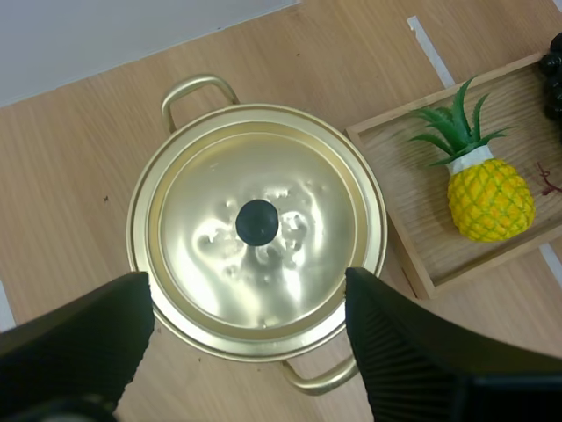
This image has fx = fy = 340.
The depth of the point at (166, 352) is 27.4 centimeters.
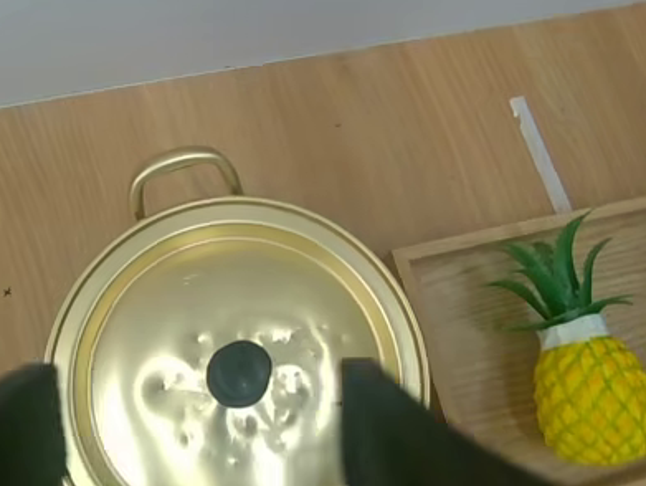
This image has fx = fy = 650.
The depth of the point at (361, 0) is 39.7 centimeters.
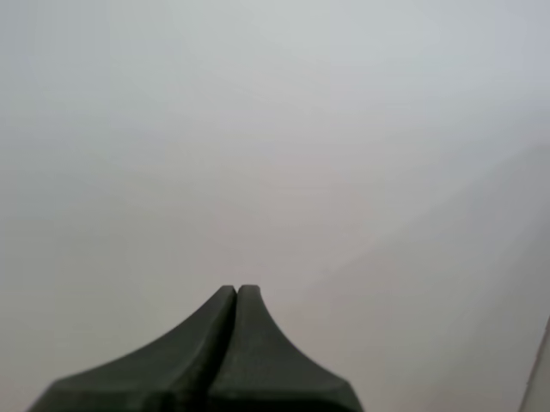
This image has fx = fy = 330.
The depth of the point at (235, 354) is 6.8 centimeters.
